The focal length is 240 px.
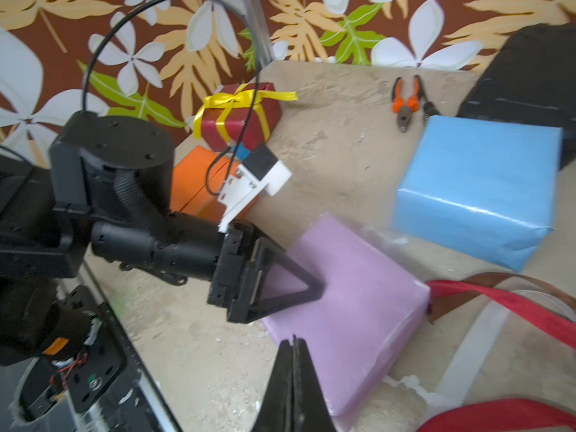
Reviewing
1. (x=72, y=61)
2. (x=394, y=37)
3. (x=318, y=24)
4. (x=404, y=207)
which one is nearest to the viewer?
(x=404, y=207)

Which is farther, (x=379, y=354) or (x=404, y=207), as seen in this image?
(x=404, y=207)

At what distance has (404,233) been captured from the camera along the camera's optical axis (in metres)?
0.324

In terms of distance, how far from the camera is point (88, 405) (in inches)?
12.27

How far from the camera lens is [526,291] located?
25.0 cm

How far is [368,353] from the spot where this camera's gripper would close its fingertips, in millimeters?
129

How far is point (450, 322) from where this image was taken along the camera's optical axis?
0.255m

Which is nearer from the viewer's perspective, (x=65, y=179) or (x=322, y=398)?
(x=322, y=398)

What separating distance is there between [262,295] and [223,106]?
0.410m

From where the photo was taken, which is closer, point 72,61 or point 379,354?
point 379,354

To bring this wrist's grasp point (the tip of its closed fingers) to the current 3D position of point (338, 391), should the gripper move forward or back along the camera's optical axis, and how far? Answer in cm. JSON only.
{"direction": "forward", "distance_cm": 9.0}

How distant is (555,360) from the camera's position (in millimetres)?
217

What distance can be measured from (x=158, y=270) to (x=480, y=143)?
1.206 ft

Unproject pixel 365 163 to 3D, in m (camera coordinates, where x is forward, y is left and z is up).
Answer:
(0.412, -0.133, 0.084)

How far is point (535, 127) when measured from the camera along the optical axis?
0.263 meters

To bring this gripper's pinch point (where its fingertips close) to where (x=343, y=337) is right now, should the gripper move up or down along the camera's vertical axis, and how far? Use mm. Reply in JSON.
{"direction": "down", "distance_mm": 46}

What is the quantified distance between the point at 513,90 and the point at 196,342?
526mm

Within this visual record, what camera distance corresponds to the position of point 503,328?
9.44 inches

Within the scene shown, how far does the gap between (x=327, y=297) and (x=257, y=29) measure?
2.607 feet

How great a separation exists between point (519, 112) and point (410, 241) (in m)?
0.199

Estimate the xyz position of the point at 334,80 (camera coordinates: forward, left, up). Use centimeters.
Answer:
(59.6, -11.5, 31.3)

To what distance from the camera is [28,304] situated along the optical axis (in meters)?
0.281

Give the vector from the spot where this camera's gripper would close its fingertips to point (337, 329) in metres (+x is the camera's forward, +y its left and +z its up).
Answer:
(0.115, -0.042, -0.042)

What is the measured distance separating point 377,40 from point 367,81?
0.110m

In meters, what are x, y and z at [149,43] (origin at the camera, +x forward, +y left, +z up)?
(0.565, 0.320, 0.373)

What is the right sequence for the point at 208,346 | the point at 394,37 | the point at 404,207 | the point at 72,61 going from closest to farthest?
the point at 404,207, the point at 208,346, the point at 72,61, the point at 394,37

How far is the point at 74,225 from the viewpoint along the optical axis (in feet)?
0.618
